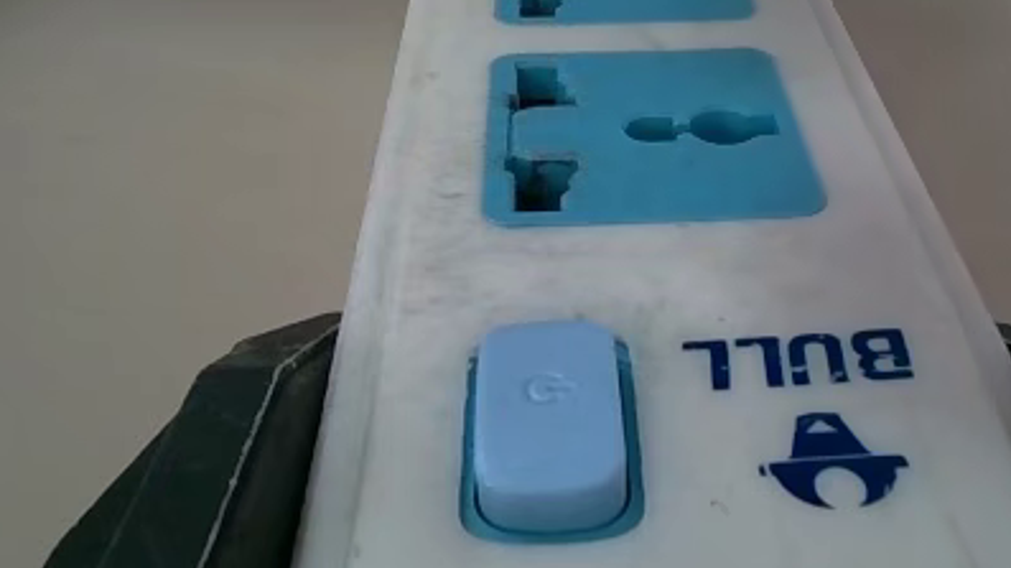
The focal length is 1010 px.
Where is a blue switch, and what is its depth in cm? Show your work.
Position in the image: (546, 475)
Endpoints: (472, 430), (625, 430)
Apparent size = 625 - 472 = 153 px
Real size ≈ 1.1 cm
Distance from the camera = focal length · real size / apparent size = 1010 · 1.1 / 153 = 7.3 cm
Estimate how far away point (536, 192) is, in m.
0.103
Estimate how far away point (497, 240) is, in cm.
9.1
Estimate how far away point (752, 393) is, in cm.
7.6
